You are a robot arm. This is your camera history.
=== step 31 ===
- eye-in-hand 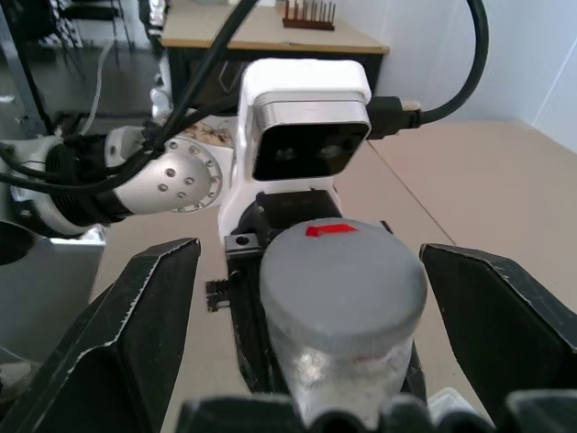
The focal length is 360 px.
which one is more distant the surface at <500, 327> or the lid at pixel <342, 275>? The lid at pixel <342, 275>.
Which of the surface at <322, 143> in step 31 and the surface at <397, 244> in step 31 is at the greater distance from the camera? The surface at <322, 143> in step 31.
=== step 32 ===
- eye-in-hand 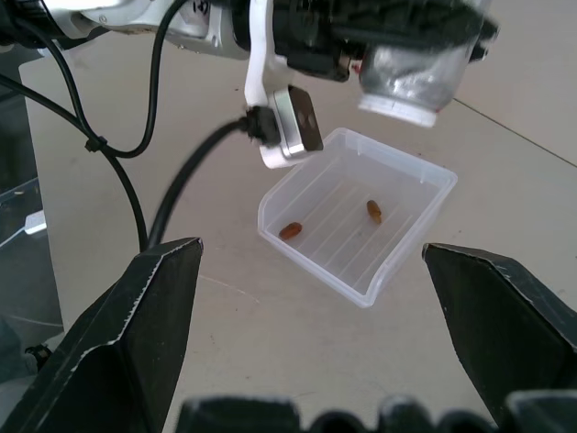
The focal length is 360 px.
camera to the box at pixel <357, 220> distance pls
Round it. About 29 cm.
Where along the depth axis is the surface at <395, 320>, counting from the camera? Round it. About 24 cm.
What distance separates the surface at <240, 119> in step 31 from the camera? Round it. About 14 cm.
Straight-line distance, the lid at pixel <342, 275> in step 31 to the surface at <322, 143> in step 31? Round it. About 6 cm.
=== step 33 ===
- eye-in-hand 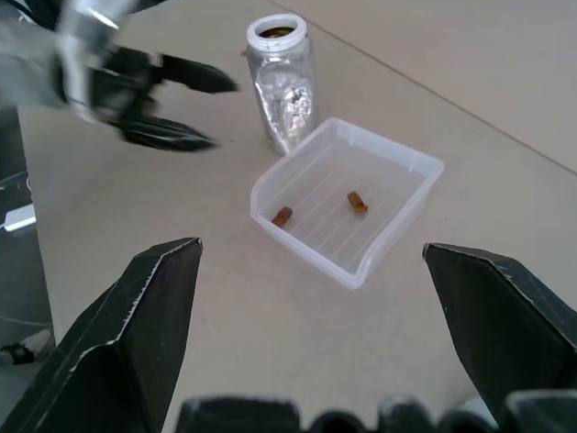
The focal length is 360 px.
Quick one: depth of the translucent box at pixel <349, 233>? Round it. About 28 cm.
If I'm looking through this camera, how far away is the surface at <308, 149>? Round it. About 31 cm.
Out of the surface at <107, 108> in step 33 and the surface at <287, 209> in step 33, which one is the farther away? The surface at <287, 209> in step 33.
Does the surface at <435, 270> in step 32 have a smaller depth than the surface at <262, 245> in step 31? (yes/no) Yes.
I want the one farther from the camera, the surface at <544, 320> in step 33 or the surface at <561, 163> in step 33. The surface at <561, 163> in step 33.
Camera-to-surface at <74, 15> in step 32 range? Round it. About 21 cm.
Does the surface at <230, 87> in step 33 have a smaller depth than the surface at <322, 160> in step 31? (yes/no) No.
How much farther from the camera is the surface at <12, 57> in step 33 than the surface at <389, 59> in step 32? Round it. 9 cm.
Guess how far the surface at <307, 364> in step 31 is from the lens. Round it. About 9 cm.
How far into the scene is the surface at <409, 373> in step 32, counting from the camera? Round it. About 22 cm.
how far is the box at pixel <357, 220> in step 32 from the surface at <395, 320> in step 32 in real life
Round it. About 9 cm.
